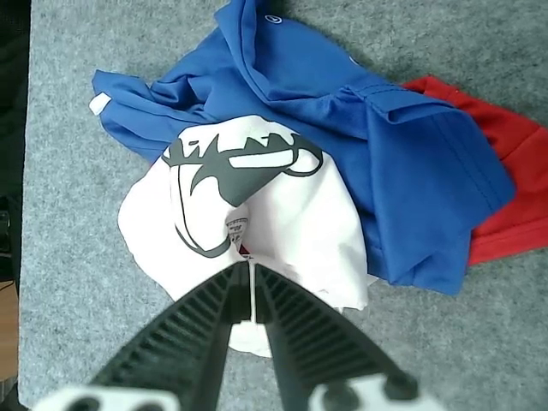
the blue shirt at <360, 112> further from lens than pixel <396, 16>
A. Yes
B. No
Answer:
B. No
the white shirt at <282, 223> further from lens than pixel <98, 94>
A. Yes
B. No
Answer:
B. No
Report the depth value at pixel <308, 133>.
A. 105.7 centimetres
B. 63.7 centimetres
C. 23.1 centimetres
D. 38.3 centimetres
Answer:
C. 23.1 centimetres
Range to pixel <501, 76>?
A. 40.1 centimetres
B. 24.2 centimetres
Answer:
B. 24.2 centimetres
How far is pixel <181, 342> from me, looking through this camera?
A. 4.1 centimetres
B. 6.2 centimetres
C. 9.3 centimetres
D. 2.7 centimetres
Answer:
C. 9.3 centimetres
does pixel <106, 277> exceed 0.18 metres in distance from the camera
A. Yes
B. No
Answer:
A. Yes
